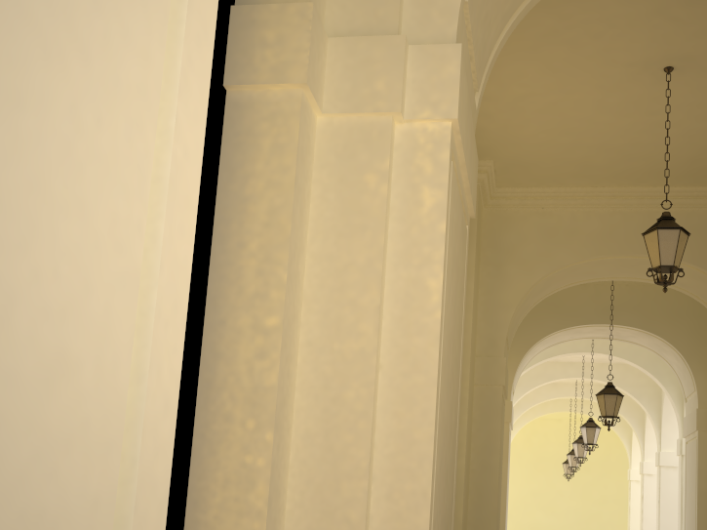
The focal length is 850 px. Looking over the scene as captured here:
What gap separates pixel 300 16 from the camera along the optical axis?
176 inches

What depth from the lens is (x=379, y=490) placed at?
4124 millimetres

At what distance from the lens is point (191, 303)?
400 centimetres

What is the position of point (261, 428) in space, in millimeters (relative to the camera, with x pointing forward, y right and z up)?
(3927, -428, -760)

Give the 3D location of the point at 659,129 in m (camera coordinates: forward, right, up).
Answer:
(11.09, 3.89, 1.70)

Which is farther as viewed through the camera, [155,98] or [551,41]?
[551,41]

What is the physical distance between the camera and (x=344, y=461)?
4.10 m

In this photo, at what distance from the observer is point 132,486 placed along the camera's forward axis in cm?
105

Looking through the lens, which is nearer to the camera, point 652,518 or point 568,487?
point 652,518

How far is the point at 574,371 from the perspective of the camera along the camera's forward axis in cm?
2567

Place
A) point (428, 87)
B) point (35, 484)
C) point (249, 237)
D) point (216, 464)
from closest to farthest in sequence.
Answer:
point (35, 484)
point (216, 464)
point (249, 237)
point (428, 87)

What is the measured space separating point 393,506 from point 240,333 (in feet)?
3.70

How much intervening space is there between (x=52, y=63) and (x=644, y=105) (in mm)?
10513

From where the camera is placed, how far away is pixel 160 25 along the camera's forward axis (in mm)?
1151

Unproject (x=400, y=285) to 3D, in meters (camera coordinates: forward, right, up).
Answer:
(4.42, 0.24, -0.11)

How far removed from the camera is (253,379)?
4.01 m

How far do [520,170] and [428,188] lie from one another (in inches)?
330

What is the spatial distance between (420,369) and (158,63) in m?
3.27

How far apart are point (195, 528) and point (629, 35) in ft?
24.2

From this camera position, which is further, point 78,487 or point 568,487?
point 568,487

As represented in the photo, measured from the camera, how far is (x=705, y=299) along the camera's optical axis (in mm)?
13410

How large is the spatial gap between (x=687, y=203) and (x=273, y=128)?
390 inches

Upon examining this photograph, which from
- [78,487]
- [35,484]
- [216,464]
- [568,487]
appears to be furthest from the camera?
[568,487]
